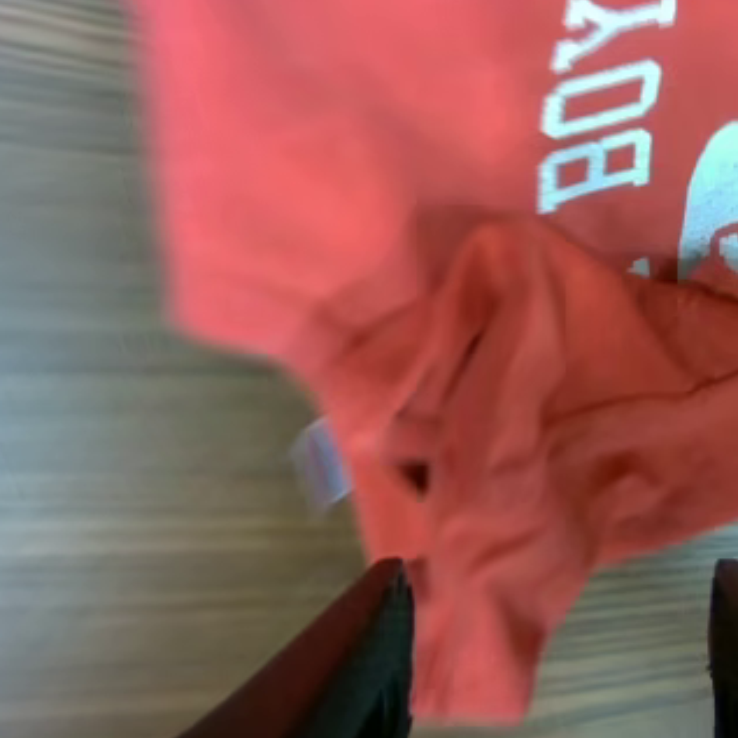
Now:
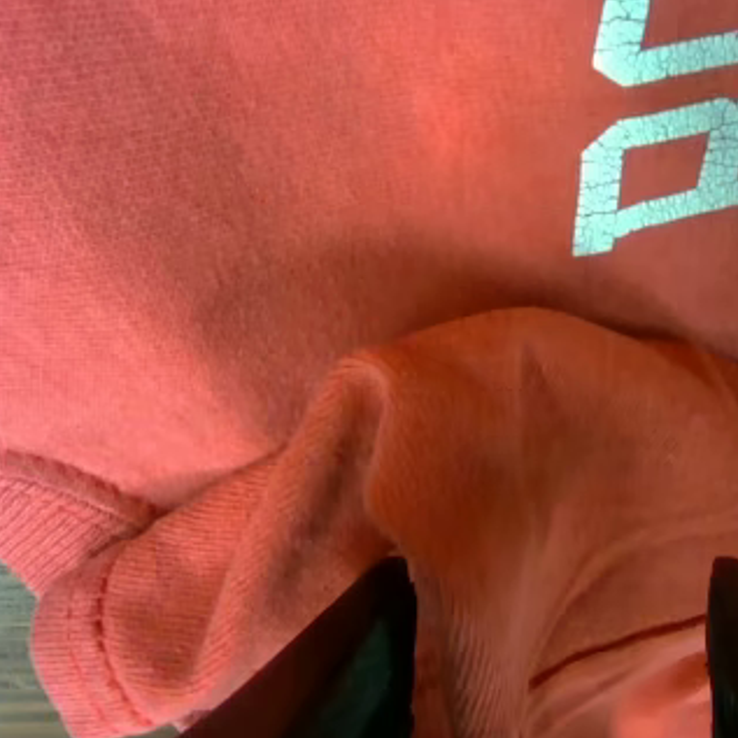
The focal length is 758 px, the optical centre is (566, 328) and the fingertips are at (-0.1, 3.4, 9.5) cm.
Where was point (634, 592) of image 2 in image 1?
[587, 384]
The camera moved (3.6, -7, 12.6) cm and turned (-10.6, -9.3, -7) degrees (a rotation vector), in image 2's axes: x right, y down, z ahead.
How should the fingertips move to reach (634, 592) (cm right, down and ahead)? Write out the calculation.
Same point in image 1: (587, 384)
Lens distortion: small
Corrected for the turn = (587, 384) rotated by (10.6, 9.3, 7) degrees = (714, 253)
Disparity in y = 253 - 592 = -339 px
Pixels from centre = 253 - 328 = -75 px
Depth = (focal length * move down - pixels from centre * move ahead) / disparity = (758 * (-7) - (-75) * 12.6) / (-339) = (-5306 - (-945)) / (-339) = -4361 / (-339) = 12.9 cm
Right of the camera = (x - centre x) * depth / focal length = (634 - 566) * 12.9 / 758 = 1.2 cm
Down from the camera = (y - centre y) * depth / focal length = (592 - 328) * 12.9 / 758 = 4.5 cm
From the fingertips = (right, down, depth) - fingertips = (1.2, 4.5, 12.9) - (-0.1, 3.4, 9.5) = (1.3, 1.1, 3.4) cm
Between the fingers? no
